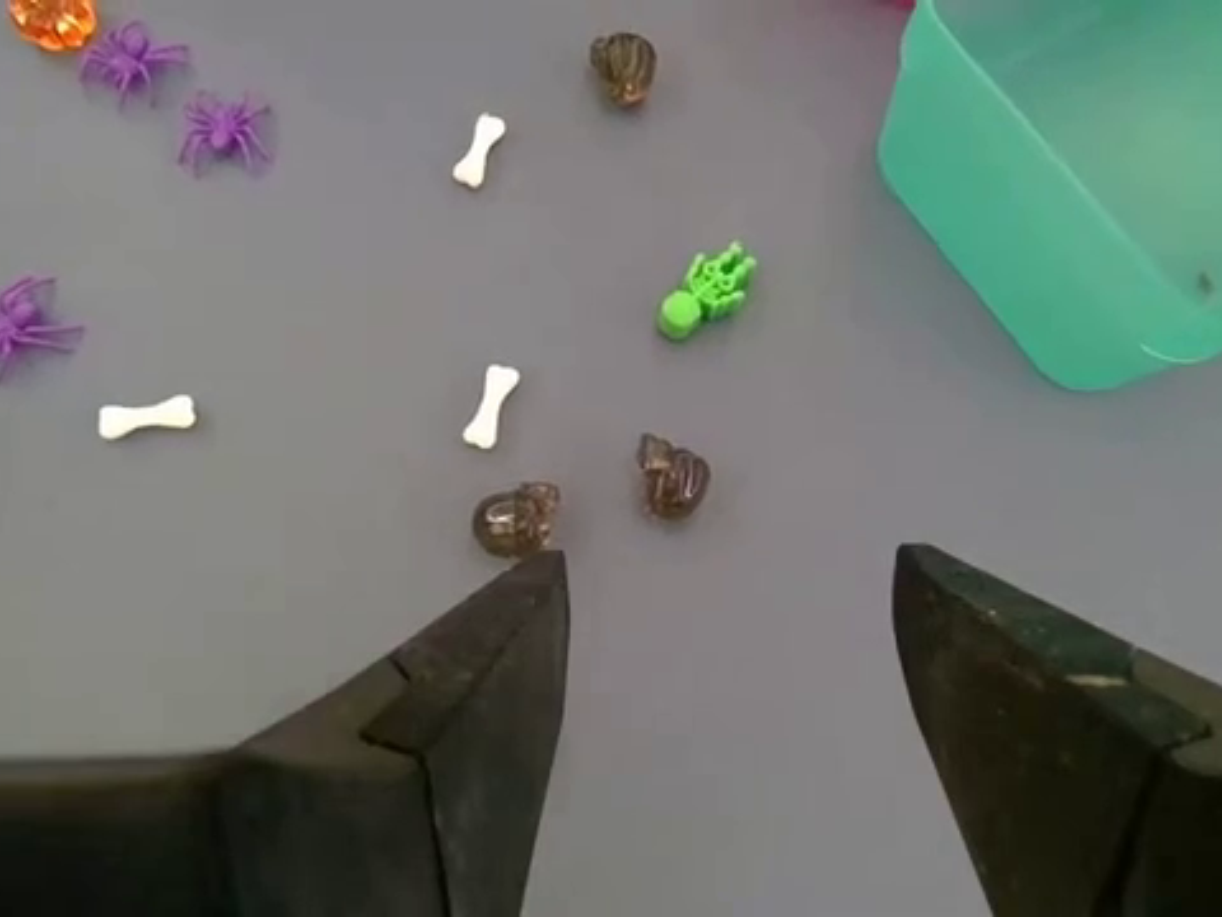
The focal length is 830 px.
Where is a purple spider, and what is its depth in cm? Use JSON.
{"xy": [3, 322], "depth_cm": 23.5}
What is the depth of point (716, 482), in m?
0.24
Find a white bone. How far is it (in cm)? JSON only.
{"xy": [502, 378], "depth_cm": 23.9}
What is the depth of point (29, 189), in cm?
25.0
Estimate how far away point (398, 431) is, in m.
0.24
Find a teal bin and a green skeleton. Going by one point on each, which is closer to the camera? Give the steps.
Teal bin: pixel (1157, 156), depth ~ 28.3 cm
Green skeleton: pixel (711, 294), depth ~ 24.5 cm
Compare the depths: 24.5 < 28.3
Closer to the camera: green skeleton
